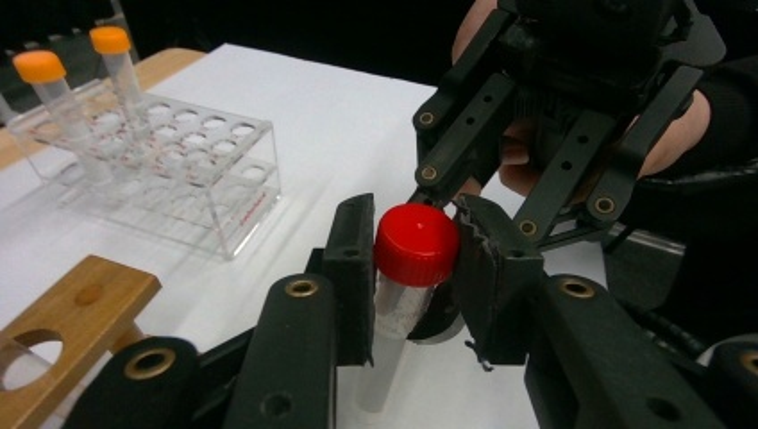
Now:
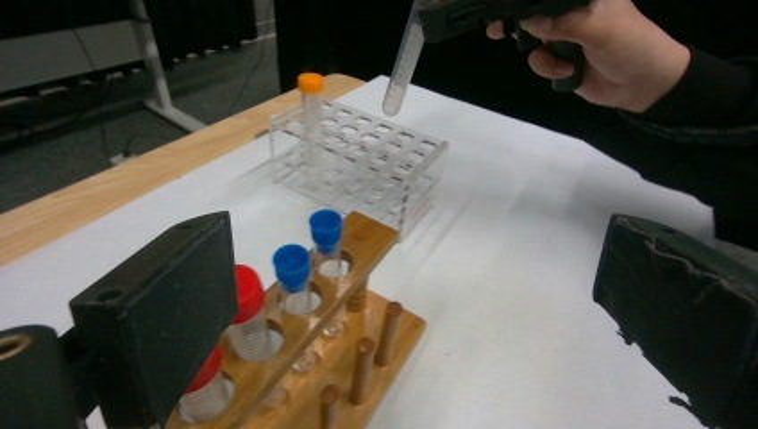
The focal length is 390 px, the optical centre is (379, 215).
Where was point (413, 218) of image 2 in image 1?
[245, 224]
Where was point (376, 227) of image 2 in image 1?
[115, 279]
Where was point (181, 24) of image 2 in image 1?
[2, 3]
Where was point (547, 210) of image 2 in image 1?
hidden
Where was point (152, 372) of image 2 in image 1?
on the gripper
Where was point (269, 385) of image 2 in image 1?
out of view
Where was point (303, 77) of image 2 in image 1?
[21, 60]
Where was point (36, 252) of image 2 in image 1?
out of view
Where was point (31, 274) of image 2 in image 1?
out of view
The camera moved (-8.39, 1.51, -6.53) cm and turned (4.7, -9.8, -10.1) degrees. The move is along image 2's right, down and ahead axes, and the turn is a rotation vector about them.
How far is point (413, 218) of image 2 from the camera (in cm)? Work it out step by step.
Match in image 1: (245, 224)
Lens distortion: small
Without the rotation = (245, 224) rotated by (-4.7, 9.8, 10.1) degrees = (313, 238)
Disparity in x = 313 - 413 = -100 px
Pixels from centre = 313 - 379 = -66 px
Depth = (focal length * move right - pixels from centre * move ahead) / disparity = (390 * (-8.39) - (-66) * (-6.53)) / (-100) = (-3272.1 - 430.98) / (-100) = -3703.08 / (-100) = 37.0 cm
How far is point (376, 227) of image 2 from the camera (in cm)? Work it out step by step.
Match in image 1: (115, 279)
Lens distortion: small
Without the rotation = (115, 279) rotated by (-4.7, 9.8, 10.1) degrees = (191, 266)
Disparity in x = 191 - 376 = -185 px
Pixels from centre = 191 - 379 = -188 px
Depth = (focal length * move right - pixels from centre * move ahead) / disparity = (390 * (-8.39) - (-188) * (-6.53)) / (-185) = (-3272.1 - 1227.64) / (-185) = -4499.74 / (-185) = 24.3 cm
